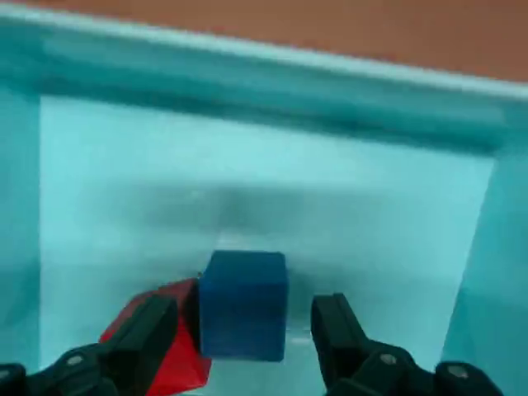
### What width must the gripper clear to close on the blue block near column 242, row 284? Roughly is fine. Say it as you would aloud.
Five centimetres.

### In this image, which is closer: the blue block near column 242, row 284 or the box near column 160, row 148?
The blue block.

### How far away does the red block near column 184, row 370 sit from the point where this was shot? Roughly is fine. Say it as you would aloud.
Eighteen centimetres.

